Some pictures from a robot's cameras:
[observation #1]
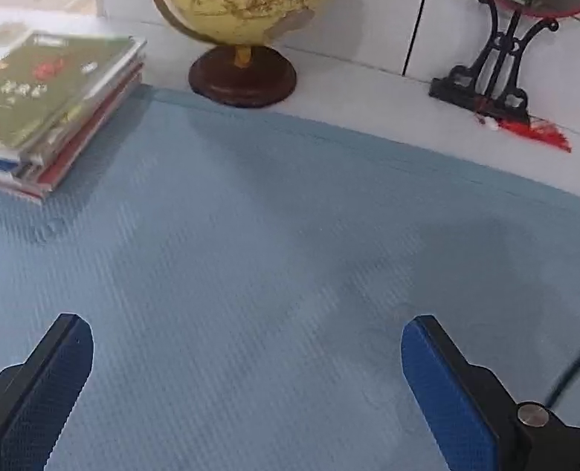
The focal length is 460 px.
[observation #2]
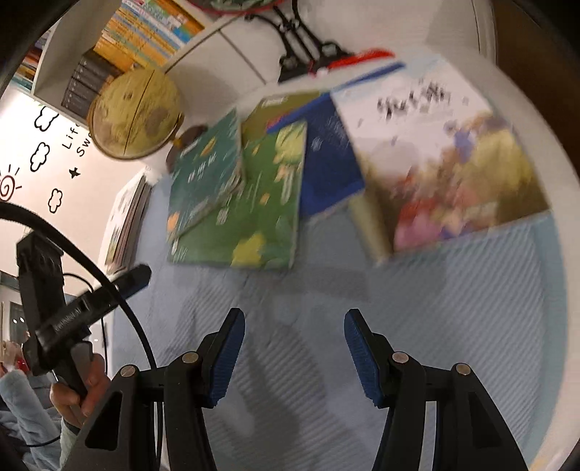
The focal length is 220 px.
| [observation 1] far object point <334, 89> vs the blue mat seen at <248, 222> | Point <334, 89> |
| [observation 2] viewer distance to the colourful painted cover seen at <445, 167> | 16.0 cm |
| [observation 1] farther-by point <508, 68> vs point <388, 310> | 15.1 cm |
